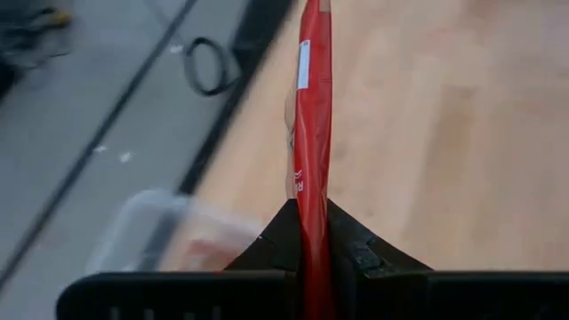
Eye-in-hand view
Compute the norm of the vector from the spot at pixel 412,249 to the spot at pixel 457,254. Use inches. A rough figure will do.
Roughly 2 inches.
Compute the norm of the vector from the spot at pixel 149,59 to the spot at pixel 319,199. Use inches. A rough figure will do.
Roughly 77 inches.
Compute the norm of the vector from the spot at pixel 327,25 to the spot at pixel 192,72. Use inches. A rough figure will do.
Roughly 67 inches.
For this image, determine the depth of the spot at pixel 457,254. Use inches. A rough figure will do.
That's 14 inches.
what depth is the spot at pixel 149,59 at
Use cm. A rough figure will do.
I'd say 173 centimetres.
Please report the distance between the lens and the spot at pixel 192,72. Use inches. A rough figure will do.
Estimated at 65 inches.
